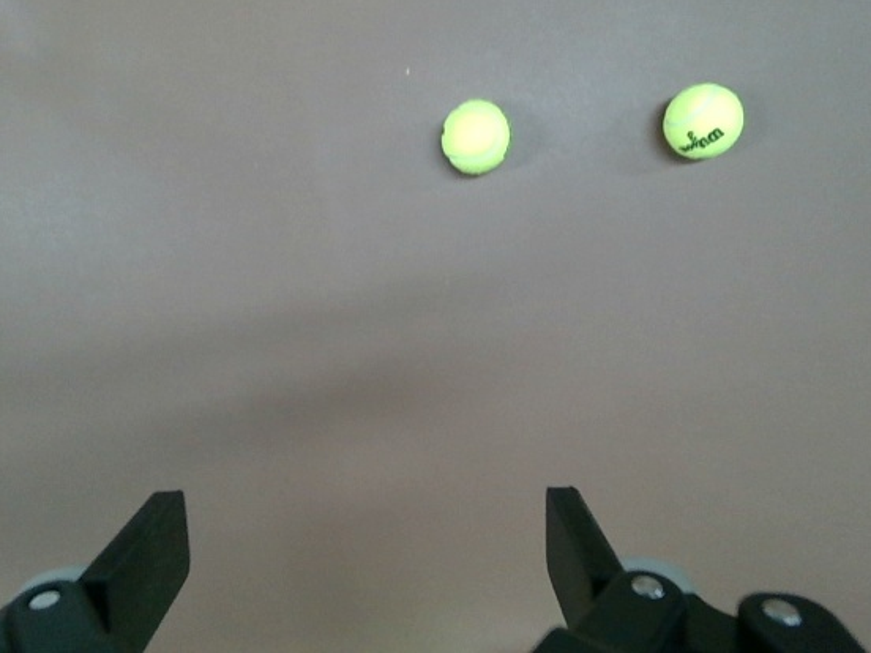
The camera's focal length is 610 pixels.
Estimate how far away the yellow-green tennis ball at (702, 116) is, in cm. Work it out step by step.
True size ≈ 6.7 cm
Edges: (702, 84), (702, 158)
Size in the image = 158 − 84 = 74 px
Depth = focal length × true size / size in the image = 610 × 6.7 / 74 = 55.2 cm
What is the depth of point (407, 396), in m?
0.661
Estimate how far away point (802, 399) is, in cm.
63.1
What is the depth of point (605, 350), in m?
0.639
